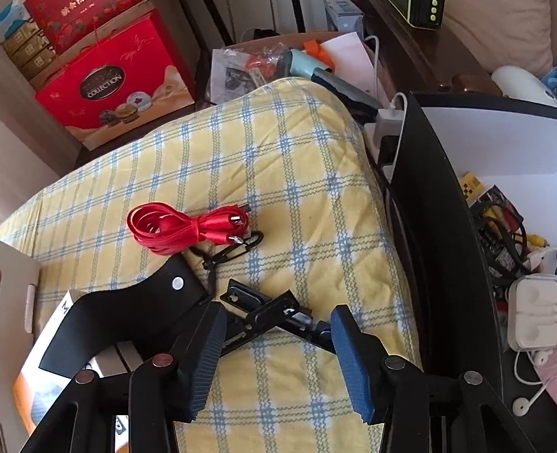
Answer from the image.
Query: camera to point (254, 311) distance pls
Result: In this image, the depth of point (254, 311) is roughly 148 mm.
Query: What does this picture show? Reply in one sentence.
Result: A black gripper reaches over a table with a yellow and blue checked cloth, where a bundled cord and some black items lie, with boxes and a bin of electronic bits around it.
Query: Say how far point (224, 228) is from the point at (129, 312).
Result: The segment joining point (224, 228) and the point at (129, 312) has a length of 82 mm.
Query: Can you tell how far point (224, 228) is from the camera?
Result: The z-distance from the camera to point (224, 228) is 157 mm.
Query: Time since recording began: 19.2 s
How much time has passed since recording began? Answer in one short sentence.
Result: 19.2 s have passed since recording began.
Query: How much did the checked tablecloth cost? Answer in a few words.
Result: Can't tell from the photo.
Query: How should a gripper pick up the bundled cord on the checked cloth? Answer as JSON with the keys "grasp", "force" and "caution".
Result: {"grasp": "close the fingers around the middle of the bundle", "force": "gentle", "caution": "lift slowly so the loops don't snag on nearby items"}
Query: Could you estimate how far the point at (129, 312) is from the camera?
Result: The z-distance from the camera to the point at (129, 312) is 149 mm.
